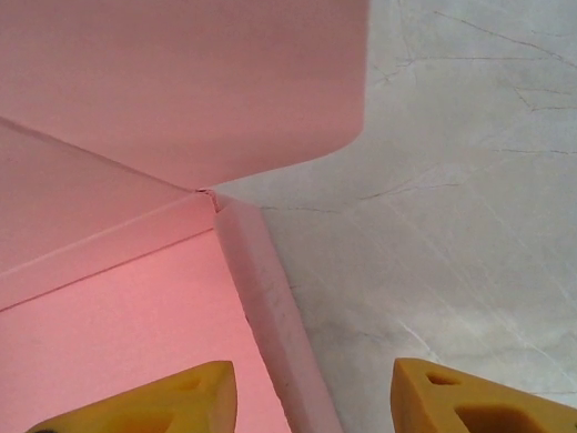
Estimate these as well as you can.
**How far from the camera would you say pixel <442, 220> is? Tell me briefly.**
Estimated at 0.136 m.

**How far from the camera would you say pixel <44, 270> is? Tell me briefly.**
Estimated at 0.149 m.

**How far from the camera would you say pixel <485, 432> is? Tell me briefly.**
Estimated at 0.071 m.

**How far from the camera would you say pixel <523, 30> is? Tell me briefly.**
Estimated at 0.133 m.

